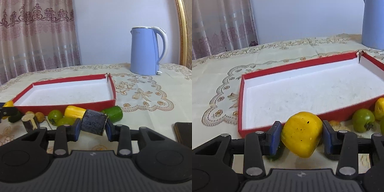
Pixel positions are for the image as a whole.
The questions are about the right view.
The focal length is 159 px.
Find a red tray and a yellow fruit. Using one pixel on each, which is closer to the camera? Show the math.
Red tray: at (345, 112), depth ≈ 22.6 cm
Yellow fruit: at (301, 139), depth ≈ 12.8 cm
Depths: 12.8 < 22.6
Answer: yellow fruit
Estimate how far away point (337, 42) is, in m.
0.622
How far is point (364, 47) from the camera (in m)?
0.556
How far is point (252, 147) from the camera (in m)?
0.079
